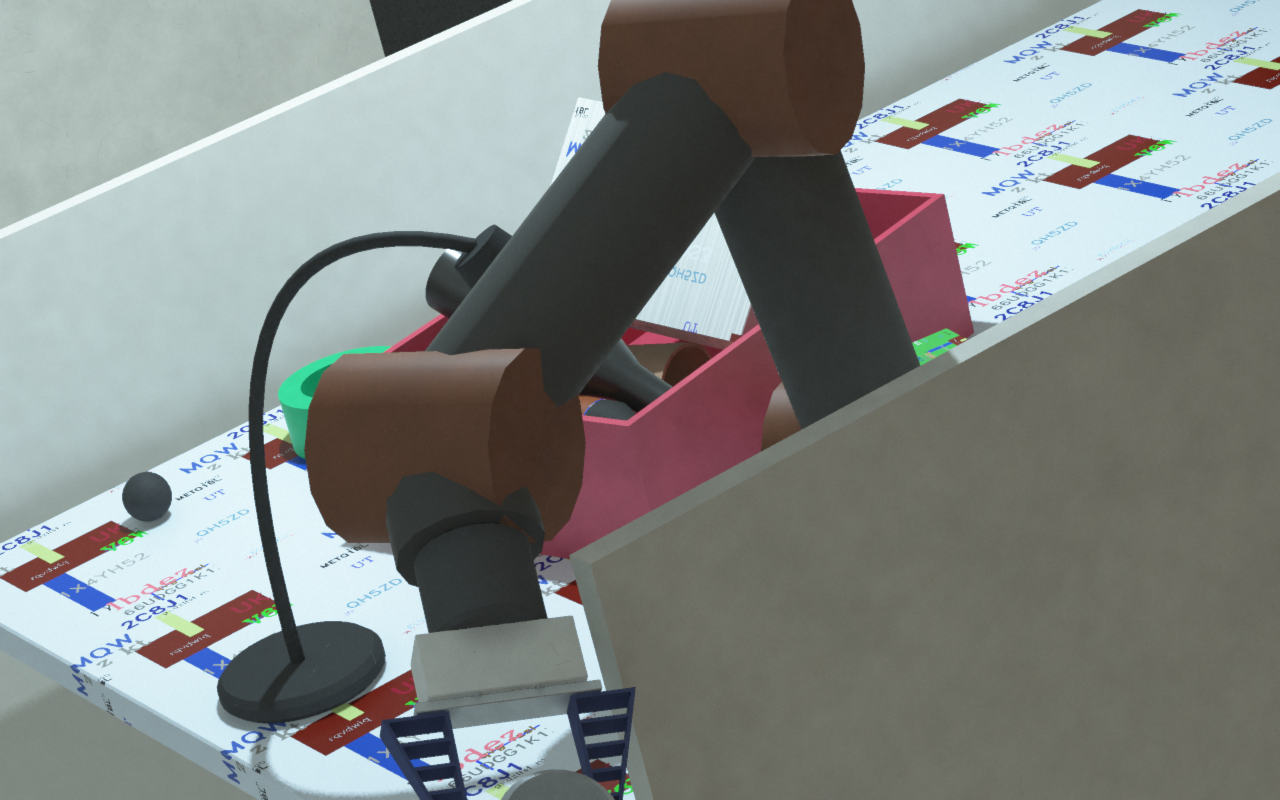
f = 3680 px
Question: Along the viewing direction, how far away is the ball at 147,496? (in m) Number only.
Answer: 2.92

Question: Along the viewing direction, how far away is the surface at 374,546? (in m) Number only.
Answer: 2.80

Question: Along the viewing direction, how far away is the surface at 558,209? (in m) Number only.
Answer: 2.05

Question: Along the viewing direction, how far away is the surface at 475,721? (in m) Number only.
Answer: 1.96

Question: Along the viewing direction, how far away is the surface at 957,140? (in m) Number only.
Answer: 3.29

Question: Along the viewing direction, how far away is the surface at 738,55? (in m) Number only.
Answer: 2.05

Question: Tell me the distance between the camera and the surface at 961,164. (in m) Number only.
Answer: 3.24

Question: How far does the camera sit from the surface at 683,407? (in m) Number only.
Answer: 2.64

